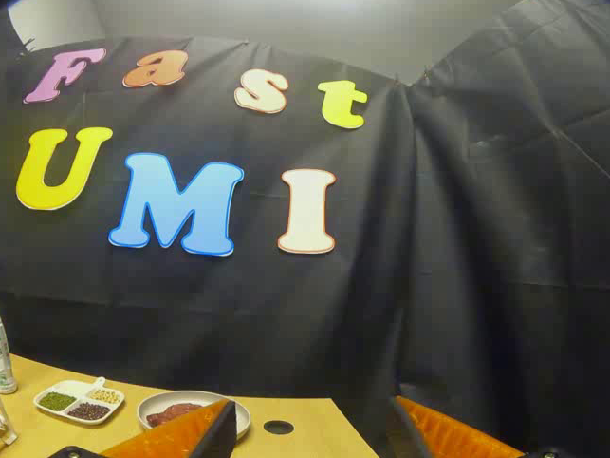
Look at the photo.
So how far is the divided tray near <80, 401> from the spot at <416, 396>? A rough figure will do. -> 828 millimeters
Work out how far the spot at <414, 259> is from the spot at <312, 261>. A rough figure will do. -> 317 millimeters
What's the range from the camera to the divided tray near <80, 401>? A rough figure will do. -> 354 millimeters
